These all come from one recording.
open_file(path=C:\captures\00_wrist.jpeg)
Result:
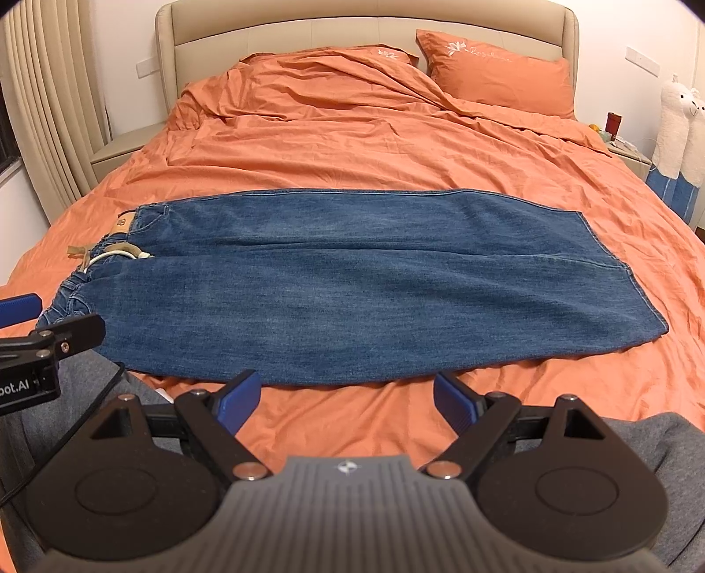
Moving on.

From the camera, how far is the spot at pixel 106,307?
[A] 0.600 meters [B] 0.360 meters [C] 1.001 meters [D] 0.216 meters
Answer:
B
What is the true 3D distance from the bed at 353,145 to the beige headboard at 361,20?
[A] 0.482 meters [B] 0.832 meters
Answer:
B
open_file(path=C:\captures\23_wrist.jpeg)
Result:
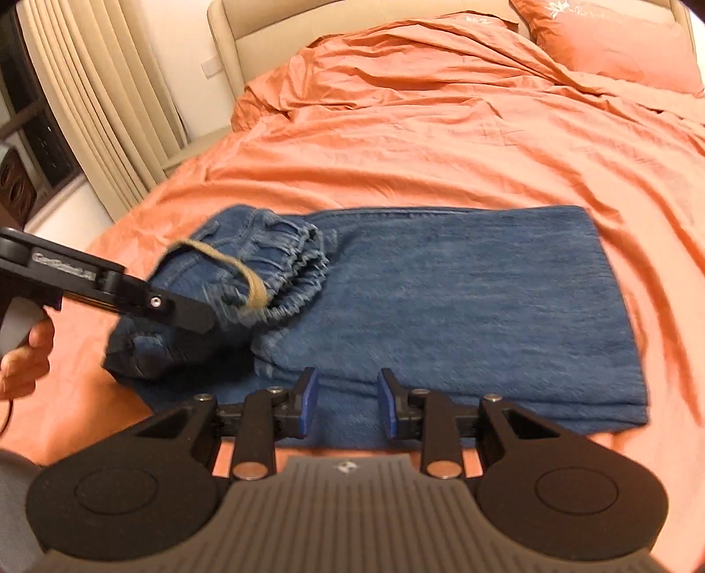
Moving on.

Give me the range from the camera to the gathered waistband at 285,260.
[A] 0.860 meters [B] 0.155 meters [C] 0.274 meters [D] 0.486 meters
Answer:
C
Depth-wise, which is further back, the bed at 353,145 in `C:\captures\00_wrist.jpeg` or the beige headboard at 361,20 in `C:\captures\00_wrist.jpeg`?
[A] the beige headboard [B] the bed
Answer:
A
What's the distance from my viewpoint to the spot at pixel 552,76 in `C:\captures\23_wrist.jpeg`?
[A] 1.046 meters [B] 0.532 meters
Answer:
B
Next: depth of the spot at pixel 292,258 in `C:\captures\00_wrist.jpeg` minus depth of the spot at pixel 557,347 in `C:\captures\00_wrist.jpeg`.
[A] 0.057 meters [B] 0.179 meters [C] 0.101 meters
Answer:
C
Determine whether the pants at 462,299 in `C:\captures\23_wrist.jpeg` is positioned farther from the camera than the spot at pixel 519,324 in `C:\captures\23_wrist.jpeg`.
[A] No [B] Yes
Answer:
B
